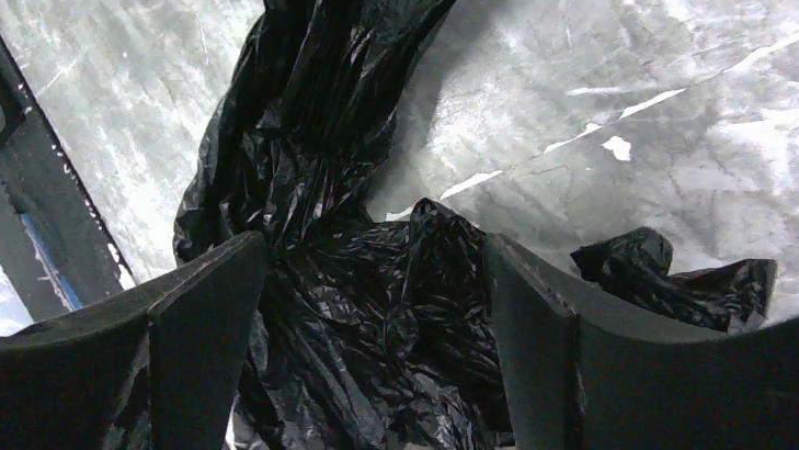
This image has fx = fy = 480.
[INFO] L/R of the trash bag near (717, 299) w.r.t. gripper: right
